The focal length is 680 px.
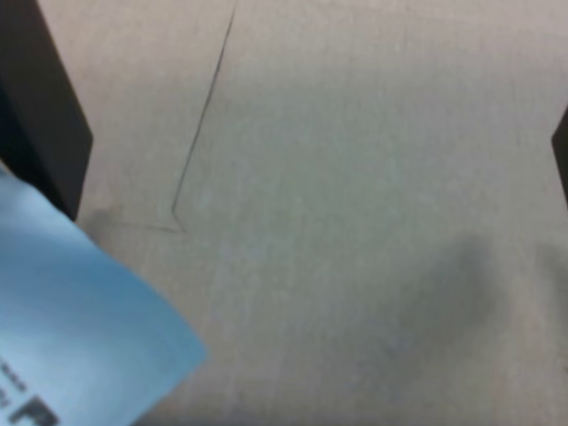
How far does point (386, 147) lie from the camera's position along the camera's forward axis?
5.71 inches

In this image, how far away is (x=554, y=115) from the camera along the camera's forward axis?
155mm

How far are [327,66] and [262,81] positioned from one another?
0.056ft

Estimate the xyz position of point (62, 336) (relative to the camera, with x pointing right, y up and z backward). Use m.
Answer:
(-0.026, -0.014, -0.080)

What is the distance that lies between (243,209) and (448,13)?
3.41 inches

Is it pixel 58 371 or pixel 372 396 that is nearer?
pixel 58 371

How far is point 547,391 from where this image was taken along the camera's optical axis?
0.112 m

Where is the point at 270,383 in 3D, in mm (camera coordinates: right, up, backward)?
(-2, -27, -109)

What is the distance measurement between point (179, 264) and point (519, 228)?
0.217 ft

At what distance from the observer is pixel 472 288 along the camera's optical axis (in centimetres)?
12.4

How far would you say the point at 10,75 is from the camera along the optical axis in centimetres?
8.6

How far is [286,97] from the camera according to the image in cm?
15.3

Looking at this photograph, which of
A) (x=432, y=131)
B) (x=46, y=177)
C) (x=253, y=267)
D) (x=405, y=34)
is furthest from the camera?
(x=405, y=34)

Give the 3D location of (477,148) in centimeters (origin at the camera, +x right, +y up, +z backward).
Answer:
(4.2, 1.4, -14.7)

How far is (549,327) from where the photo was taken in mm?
120

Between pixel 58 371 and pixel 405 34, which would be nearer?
pixel 58 371

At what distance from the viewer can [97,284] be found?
0.084 m

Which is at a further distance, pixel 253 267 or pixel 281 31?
pixel 281 31

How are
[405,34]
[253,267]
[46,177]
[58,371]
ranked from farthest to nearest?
1. [405,34]
2. [253,267]
3. [46,177]
4. [58,371]

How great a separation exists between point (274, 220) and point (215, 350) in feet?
0.097

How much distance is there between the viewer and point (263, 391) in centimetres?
10.8
